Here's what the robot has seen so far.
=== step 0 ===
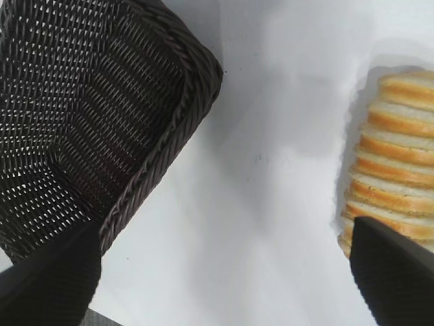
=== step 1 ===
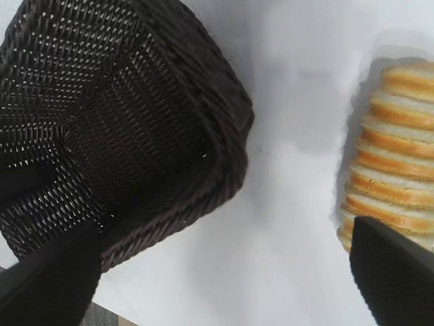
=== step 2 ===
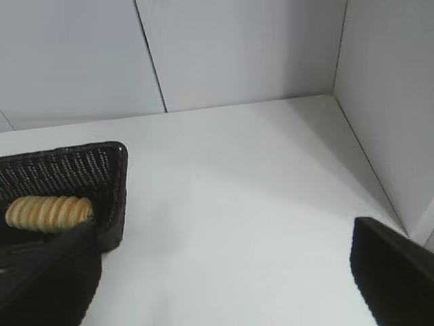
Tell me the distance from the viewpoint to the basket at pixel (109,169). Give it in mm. Approximately 586 millimetres.
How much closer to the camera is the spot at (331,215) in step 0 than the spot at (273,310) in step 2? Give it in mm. 117 millimetres.
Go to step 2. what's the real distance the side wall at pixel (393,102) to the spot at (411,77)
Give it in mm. Approximately 61 millimetres.
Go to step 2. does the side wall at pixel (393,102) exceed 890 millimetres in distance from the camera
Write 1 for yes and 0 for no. 0
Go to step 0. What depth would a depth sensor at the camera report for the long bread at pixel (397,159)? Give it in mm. Approximately 266 millimetres.
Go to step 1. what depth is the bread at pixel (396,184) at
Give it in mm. Approximately 265 millimetres.
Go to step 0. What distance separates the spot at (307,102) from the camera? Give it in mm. Approximately 328 millimetres.
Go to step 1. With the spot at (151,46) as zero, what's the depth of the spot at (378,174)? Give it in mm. Approximately -111 millimetres.
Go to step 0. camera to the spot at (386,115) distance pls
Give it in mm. Approximately 270 millimetres.
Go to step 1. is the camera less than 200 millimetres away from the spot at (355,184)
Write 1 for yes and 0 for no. 0
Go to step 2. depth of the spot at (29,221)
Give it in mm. Approximately 522 millimetres.
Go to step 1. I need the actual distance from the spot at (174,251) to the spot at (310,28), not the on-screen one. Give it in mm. Approximately 282 millimetres.
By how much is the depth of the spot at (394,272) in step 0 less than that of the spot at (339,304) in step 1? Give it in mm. 233 millimetres.
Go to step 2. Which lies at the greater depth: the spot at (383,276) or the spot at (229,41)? The spot at (229,41).
